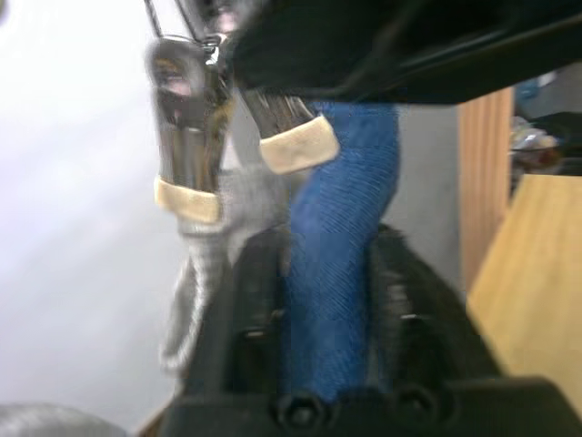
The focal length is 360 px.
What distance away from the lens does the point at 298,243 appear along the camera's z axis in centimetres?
8.4

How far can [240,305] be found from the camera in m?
0.07

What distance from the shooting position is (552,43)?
6.2cm

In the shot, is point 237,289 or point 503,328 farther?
point 503,328

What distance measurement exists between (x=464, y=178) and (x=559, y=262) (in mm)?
121

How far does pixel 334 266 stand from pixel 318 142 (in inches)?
1.21

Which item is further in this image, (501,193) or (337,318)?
(501,193)

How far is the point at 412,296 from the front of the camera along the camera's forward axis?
0.07m

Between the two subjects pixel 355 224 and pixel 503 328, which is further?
pixel 503 328

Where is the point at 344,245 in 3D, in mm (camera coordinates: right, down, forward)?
(11, 7, 83)

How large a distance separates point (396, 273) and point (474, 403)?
1.19 inches

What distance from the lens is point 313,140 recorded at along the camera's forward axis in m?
0.09

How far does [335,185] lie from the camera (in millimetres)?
88

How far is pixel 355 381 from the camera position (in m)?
0.08

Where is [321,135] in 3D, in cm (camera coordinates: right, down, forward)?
(0.7, -2.0, 9.0)

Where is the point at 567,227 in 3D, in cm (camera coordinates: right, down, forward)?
(25.9, 1.0, 33.8)

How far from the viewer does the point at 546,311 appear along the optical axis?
26.8 centimetres

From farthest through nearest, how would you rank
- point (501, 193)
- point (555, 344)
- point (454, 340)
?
point (501, 193) > point (555, 344) > point (454, 340)

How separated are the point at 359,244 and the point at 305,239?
13 mm

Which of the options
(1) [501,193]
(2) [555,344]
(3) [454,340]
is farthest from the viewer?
(1) [501,193]

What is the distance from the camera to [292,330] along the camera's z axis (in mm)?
83
